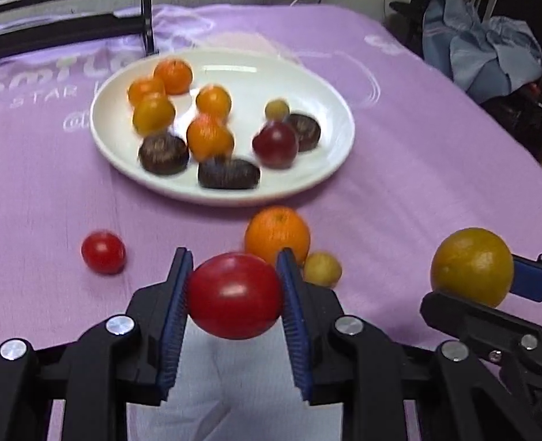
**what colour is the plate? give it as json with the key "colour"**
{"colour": "white"}

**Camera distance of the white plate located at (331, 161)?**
Roughly 30.0 cm.

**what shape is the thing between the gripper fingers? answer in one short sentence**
it's round.

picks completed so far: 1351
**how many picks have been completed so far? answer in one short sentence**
1351 picks have been completed so far.

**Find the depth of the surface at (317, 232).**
Somewhere near 28.3 cm.

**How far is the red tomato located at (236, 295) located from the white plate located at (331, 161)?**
Around 21.8 cm, point to point.

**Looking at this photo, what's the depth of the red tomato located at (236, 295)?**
Somewhere near 10.4 cm.

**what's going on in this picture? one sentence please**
a black robot gripper is around a red tomato over a patterned purple tablecloth, with more tomatoes on the table and on a white plate behind it.

